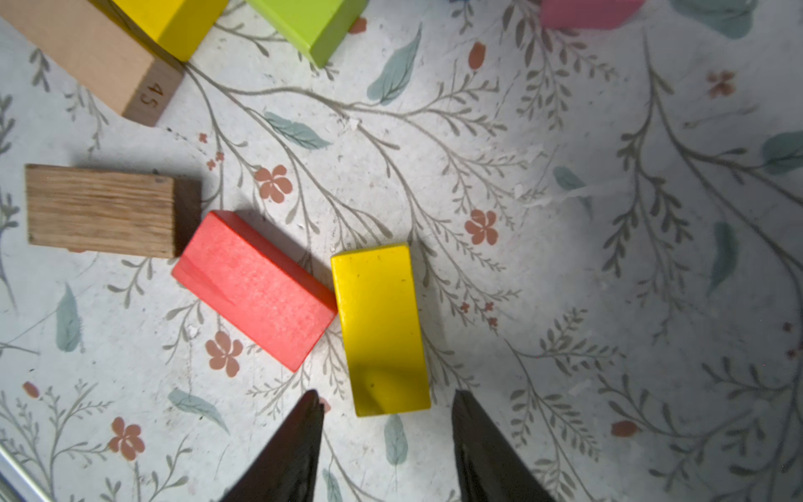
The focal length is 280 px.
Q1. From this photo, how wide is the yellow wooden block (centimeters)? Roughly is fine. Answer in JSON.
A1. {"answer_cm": 3}

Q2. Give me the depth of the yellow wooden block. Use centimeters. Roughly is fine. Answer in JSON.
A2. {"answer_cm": 11}

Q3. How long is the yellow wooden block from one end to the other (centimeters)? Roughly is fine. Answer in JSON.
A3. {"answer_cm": 6}

